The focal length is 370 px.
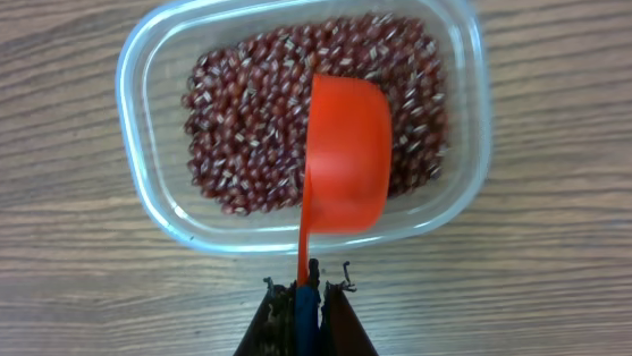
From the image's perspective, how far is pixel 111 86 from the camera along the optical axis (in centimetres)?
23.6

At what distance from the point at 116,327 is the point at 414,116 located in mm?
255

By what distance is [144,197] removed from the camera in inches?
6.61

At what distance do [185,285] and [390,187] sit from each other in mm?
163

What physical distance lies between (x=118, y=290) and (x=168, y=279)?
1.55 inches

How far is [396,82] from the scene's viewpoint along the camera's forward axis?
175 millimetres

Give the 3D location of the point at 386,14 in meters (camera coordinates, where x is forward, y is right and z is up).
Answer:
(0.170, 0.033, 0.077)

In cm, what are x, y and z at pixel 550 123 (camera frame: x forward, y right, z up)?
(21.8, 14.1, 3.3)

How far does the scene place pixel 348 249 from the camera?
243 mm

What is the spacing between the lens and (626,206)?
0.730 ft

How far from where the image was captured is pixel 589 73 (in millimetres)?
211

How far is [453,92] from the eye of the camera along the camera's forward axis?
0.548 ft

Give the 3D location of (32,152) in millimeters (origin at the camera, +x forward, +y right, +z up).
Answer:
(249, -193, 17)

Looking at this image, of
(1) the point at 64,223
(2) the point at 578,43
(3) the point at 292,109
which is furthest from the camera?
(1) the point at 64,223

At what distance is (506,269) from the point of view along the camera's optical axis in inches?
9.29

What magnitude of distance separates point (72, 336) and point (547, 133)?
35.5 centimetres

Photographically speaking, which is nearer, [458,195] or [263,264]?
[458,195]

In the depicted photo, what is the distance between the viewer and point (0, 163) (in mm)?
253

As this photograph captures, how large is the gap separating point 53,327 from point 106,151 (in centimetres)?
14.2

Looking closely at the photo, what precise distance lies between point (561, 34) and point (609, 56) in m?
0.031

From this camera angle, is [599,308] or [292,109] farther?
[599,308]

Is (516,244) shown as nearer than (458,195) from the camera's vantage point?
No

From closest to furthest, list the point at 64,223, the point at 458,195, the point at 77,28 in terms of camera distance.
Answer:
1. the point at 458,195
2. the point at 77,28
3. the point at 64,223
